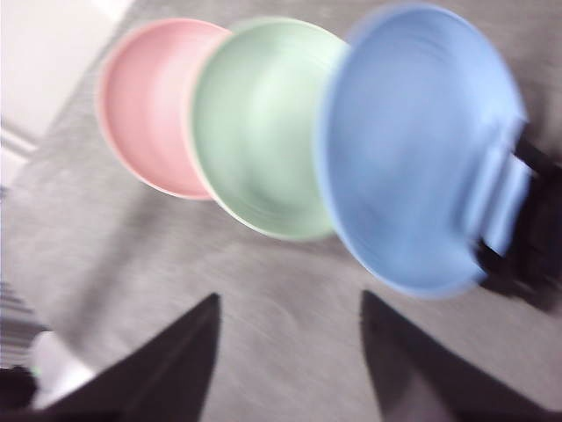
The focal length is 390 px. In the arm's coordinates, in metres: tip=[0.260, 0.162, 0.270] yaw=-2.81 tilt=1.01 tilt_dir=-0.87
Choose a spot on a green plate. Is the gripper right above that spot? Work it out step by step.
Green plate: pixel (262, 83)
Going straight down, the gripper lands at: (444, 392)
Offset right in the image ≈ -0.089 m
Offset up in the image ≈ 0.251 m
Image right, in the arm's axes = (cos(yaw), sin(yaw)) = (cos(-2.81), sin(-2.81)) = (-0.946, -0.326)
Image up, in the arm's axes = (-sin(yaw), cos(yaw)) = (0.326, -0.946)
Move = offset right × image right + offset up × image up = -0.089 × (-0.946, -0.326) + 0.251 × (0.326, -0.946) = (0.166, -0.208) m
New position = tip + move = (0.260, 0.162) + (0.166, -0.208) = (0.426, -0.046) m
Distance to move = √(0.166² + (-0.208)²) = 0.266 m
Lined up (within 0.02 m)? 0.266 ≥ 0.02, so no
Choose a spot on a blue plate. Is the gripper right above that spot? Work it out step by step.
Blue plate: pixel (422, 119)
Going straight down, the gripper lands at: (444, 392)
Offset right in the image ≈ 0.037 m (as if seen from straight overhead; perspective puts the point's pixel left of the landing spot)
Offset up in the image ≈ 0.176 m
Image right, in the arm's axes = (cos(yaw), sin(yaw)) = (cos(-2.81), sin(-2.81)) = (-0.946, -0.326)
Image up, in the arm's axes = (-sin(yaw), cos(yaw)) = (0.326, -0.946)
Move = offset right × image right + offset up × image up = 0.037 × (-0.946, -0.326) + 0.176 × (0.326, -0.946) = (0.022, -0.179) m
New position = tip + move = (0.260, 0.162) + (0.022, -0.179) = (0.282, -0.017) m
Distance to move = √(0.022² + (-0.179)²) = 0.180 m
Lined up (within 0.02 m)? 0.180 ≥ 0.02, so no
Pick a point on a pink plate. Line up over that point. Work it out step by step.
Pink plate: pixel (149, 75)
Going straight down, the gripper lands at: (444, 392)
Offset right in the image ≈ -0.227 m
Offset up in the image ≈ 0.318 m
Image right, in the arm's axes = (cos(yaw), sin(yaw)) = (cos(-2.81), sin(-2.81)) = (-0.946, -0.326)
Image up, in the arm's axes = (-sin(yaw), cos(yaw)) = (0.326, -0.946)
Move = offset right × image right + offset up × image up = -0.227 × (-0.946, -0.326) + 0.318 × (0.326, -0.946) = (0.318, -0.227) m
New position = tip + move = (0.260, 0.162) + (0.318, -0.227) = (0.578, -0.065) m
Distance to move = √(0.318² + (-0.227)²) = 0.391 m
Lined up before moving (within 0.02 m)? 0.391 ≥ 0.02, so no
